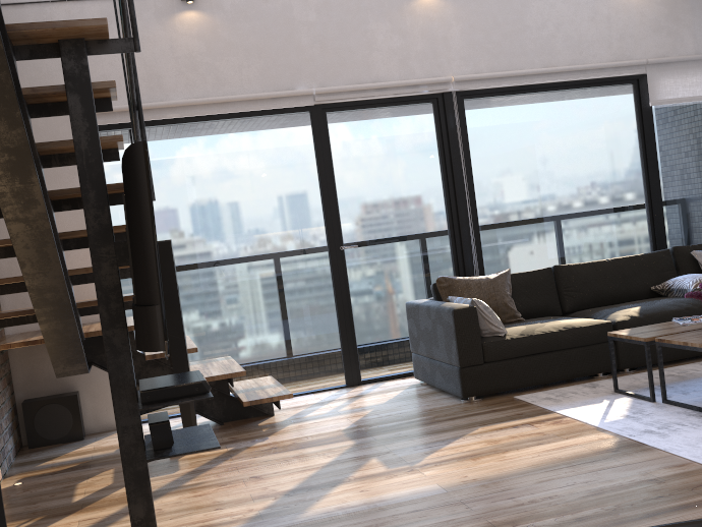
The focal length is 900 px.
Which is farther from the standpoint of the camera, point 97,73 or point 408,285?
point 408,285

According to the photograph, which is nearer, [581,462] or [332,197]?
[581,462]

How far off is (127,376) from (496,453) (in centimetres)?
173

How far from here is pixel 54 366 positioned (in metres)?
5.02

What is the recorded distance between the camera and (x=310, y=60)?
21.1 feet

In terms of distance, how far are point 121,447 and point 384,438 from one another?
160 centimetres

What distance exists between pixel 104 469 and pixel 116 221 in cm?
189

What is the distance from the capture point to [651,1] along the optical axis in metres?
7.06

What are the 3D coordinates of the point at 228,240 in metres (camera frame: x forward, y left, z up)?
(6.35, 0.86, 0.16)

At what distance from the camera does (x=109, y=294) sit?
11.9 ft

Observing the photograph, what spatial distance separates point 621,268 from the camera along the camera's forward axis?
646cm

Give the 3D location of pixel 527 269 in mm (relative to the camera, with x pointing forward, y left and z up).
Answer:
(6911, -1358, -44)

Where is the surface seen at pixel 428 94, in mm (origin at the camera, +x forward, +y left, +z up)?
(6680, -575, 1248)

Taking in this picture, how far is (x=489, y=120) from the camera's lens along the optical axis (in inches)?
269

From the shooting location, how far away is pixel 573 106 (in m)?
7.00

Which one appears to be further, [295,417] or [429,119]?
[429,119]

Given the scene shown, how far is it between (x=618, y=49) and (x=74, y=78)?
15.5ft

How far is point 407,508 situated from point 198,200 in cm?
335

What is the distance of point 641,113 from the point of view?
712 centimetres

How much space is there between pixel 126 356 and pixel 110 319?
161 mm

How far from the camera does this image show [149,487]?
366cm

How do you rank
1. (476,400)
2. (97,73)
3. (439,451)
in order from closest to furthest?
(439,451) < (476,400) < (97,73)

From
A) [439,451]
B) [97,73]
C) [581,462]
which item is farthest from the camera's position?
[97,73]
